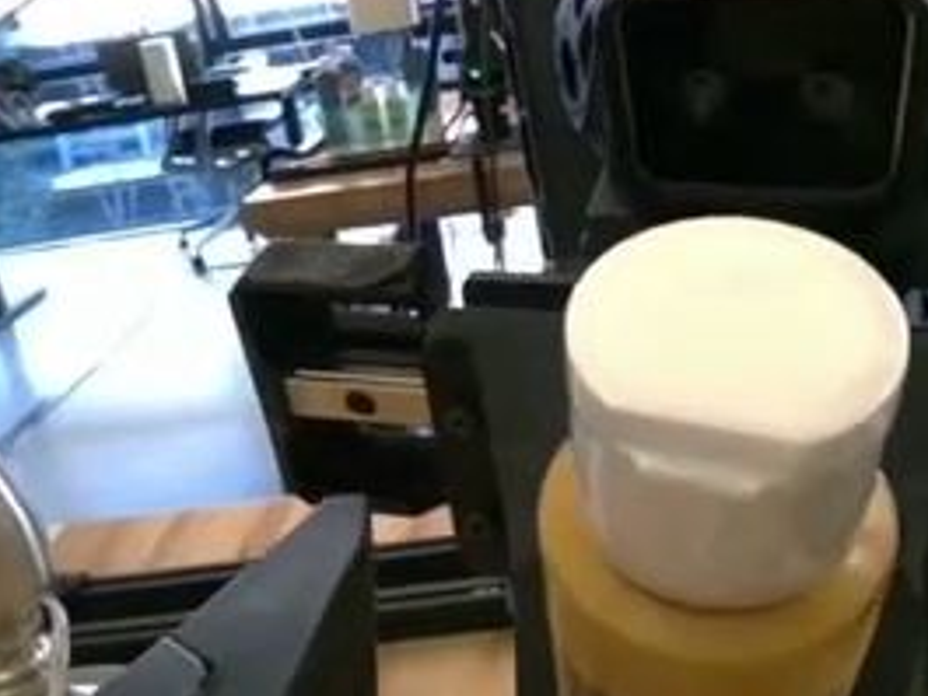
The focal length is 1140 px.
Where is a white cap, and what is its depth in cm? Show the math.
Pixel: (733, 320)
Opposite edges: (737, 218), (737, 606)
Size in the image = 606 - 218 = 388 px
True size ≈ 3.2 cm
Depth = focal length · true size / size in the image = 1140 · 3.2 / 388 = 9.4 cm
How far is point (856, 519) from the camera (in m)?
0.093
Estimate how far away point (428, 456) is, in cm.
22.3
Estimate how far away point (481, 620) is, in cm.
59.7
